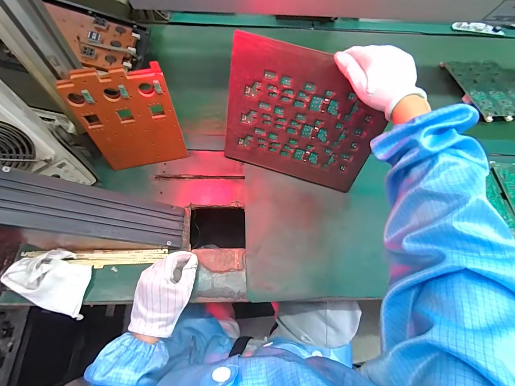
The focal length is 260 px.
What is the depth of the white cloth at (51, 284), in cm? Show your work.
Opposite edges: (0, 278), (81, 306)
Real span ≈ 14.0 cm
Span in pixels = √((81 - 0)² + (306 - 278)²) = 86 px
Distance from the camera = focal length · real span / span in pixels = 260 · 14.0 / 86 = 42.3 cm
